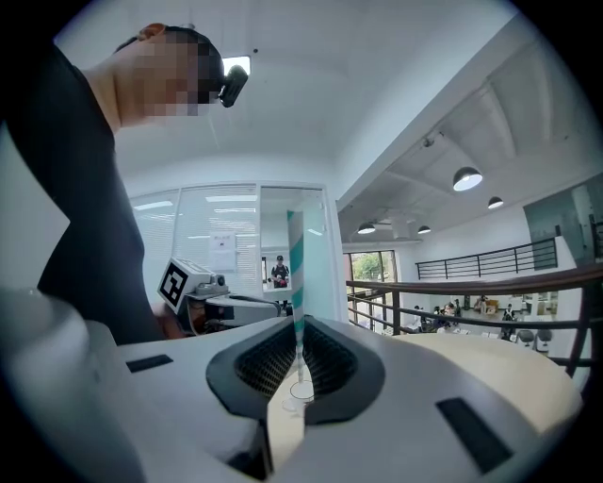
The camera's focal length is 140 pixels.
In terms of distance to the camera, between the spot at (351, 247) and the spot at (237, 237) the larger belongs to the spot at (351, 247).
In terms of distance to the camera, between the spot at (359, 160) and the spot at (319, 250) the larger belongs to the spot at (319, 250).
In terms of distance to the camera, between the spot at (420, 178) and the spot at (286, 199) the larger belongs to the spot at (420, 178).
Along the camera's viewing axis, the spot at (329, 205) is 1.89 metres out.
